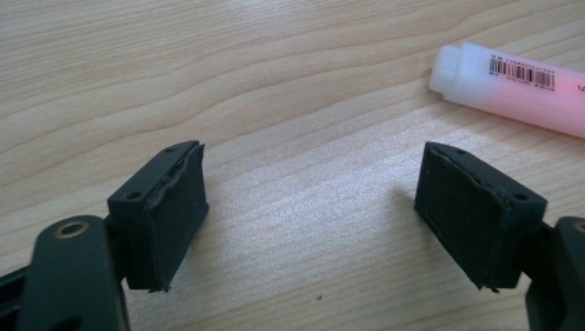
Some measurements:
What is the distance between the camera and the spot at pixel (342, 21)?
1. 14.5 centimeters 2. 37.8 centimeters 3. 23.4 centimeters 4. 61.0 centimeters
1
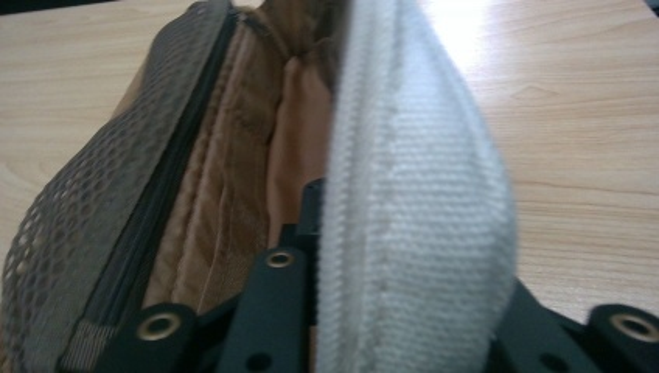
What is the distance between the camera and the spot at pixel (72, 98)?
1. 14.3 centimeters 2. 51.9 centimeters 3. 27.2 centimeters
3
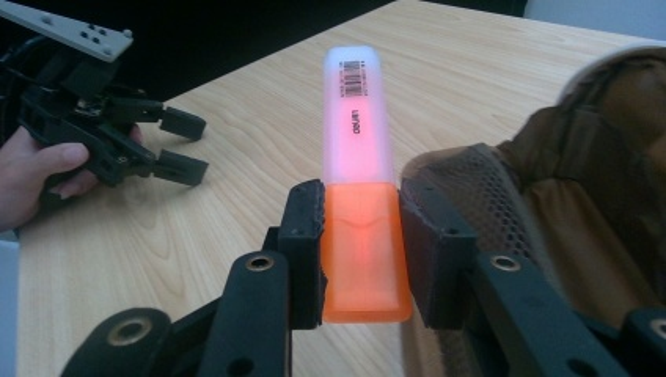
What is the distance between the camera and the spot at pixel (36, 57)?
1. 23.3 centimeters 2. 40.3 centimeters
1
